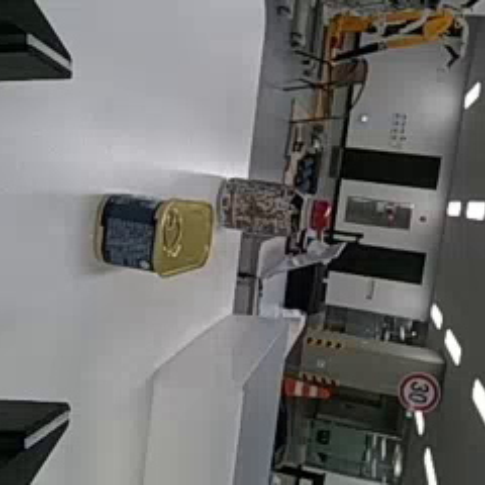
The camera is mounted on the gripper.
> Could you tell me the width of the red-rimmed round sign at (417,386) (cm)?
42.6 centimeters
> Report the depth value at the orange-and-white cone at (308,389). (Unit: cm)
465.7 centimeters
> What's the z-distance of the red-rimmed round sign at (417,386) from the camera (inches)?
186.7 inches
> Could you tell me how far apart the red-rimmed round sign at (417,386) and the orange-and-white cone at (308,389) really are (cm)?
119.5 centimeters
